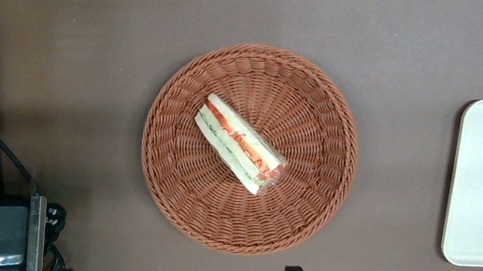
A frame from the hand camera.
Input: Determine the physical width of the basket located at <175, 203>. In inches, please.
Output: 11.5
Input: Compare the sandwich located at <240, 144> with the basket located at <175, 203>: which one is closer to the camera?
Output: sandwich
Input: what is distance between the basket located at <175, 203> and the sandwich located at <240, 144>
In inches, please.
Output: 5.7
